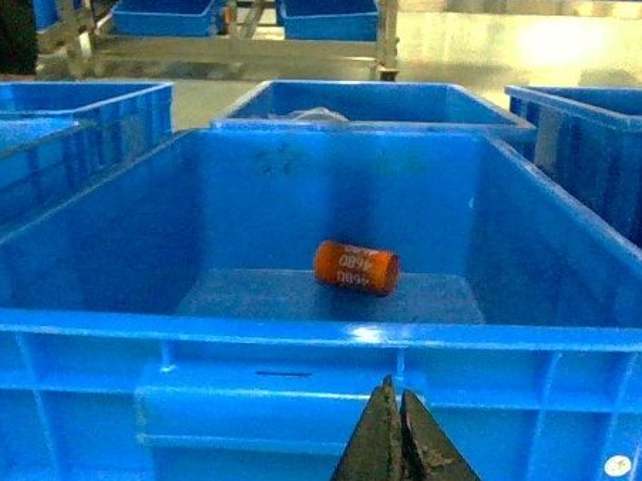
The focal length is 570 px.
| the orange cap located at 356,268 distance from viewpoint | 56.9cm |
| d(point 37,397, the orange cap located at 356,268) | 38.5cm |
| point 296,165 distance from lens | 59.8cm |
| depth at point 611,170 | 65.7cm |
| point 111,185 rearward offset from point 73,429 | 18.4cm |
